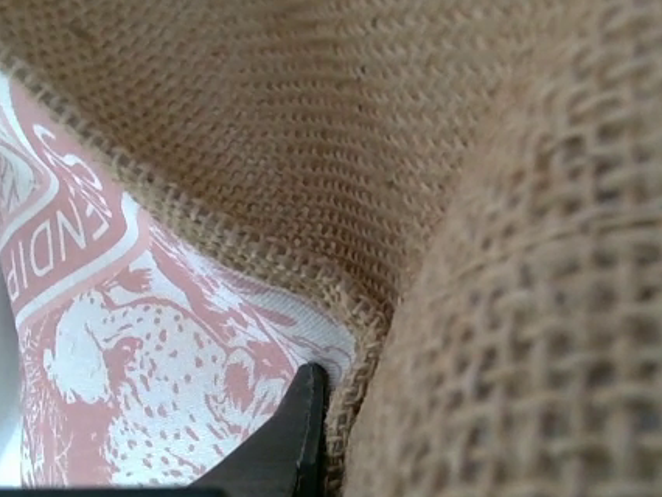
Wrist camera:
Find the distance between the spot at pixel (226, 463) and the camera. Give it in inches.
3.3 in
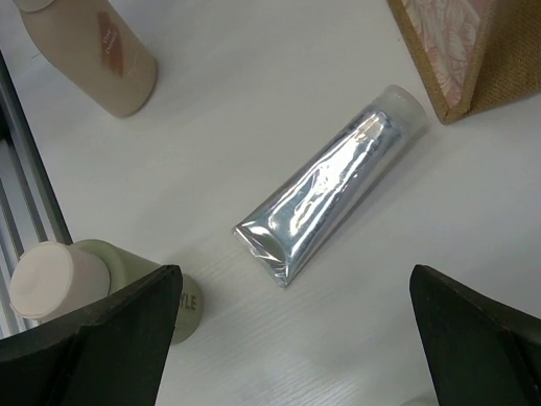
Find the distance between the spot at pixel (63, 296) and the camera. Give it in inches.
9.5 in
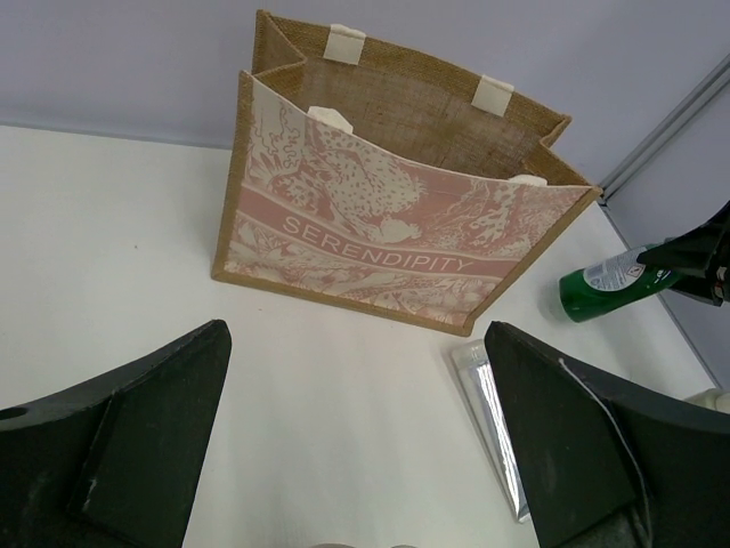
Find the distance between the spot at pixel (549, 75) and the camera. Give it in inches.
27.6 in
